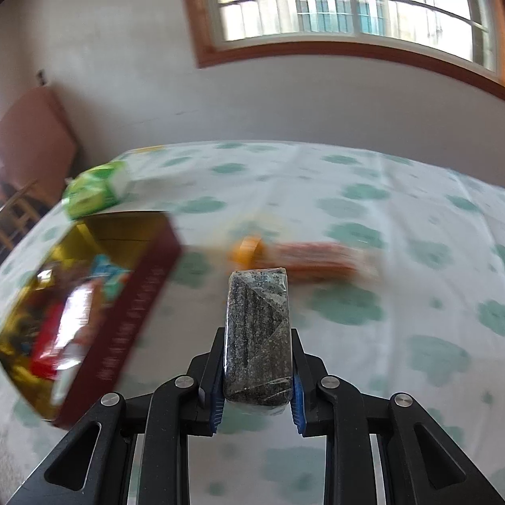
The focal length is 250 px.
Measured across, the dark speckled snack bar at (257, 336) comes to 2.5 cm.
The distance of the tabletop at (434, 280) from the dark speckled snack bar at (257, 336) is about 21.2 cm.
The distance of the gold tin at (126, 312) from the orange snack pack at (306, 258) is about 16.5 cm.
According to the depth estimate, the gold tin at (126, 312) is 18.8 cm from the camera.
